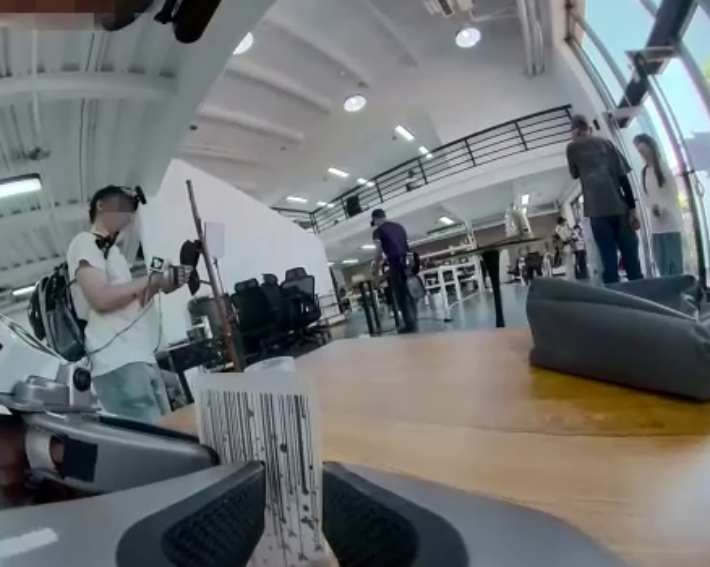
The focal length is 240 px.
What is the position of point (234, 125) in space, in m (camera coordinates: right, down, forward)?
(-2.173, -3.273, 4.255)

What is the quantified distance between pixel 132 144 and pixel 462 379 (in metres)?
2.99

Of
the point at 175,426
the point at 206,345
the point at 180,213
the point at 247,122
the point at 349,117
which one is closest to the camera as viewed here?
the point at 175,426

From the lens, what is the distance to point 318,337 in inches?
136.67

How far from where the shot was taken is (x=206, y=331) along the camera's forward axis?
1.74 m

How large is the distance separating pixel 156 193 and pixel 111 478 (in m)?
3.32

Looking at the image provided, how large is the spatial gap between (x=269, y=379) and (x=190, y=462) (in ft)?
0.19

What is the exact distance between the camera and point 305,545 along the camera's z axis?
0.07 metres

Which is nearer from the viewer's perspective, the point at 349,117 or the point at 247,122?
the point at 247,122

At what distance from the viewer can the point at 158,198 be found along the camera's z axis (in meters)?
2.39

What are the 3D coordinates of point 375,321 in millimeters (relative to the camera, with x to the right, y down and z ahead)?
(302, 541, 3565)

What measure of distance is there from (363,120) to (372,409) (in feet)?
20.22

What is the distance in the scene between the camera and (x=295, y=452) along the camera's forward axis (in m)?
0.08

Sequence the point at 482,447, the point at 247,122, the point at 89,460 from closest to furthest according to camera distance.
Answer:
the point at 89,460 < the point at 482,447 < the point at 247,122

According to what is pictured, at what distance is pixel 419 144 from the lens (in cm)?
572.5

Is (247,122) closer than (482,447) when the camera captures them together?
No

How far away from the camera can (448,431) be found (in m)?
0.24

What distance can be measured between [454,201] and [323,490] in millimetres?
6250

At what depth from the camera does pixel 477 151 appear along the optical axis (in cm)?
509.2

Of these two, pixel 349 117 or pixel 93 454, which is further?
pixel 349 117

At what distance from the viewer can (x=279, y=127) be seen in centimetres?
482.0

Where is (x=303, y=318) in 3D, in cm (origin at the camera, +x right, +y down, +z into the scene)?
(-69.7, 47.4, 332.0)

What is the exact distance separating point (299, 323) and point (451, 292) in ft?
10.94
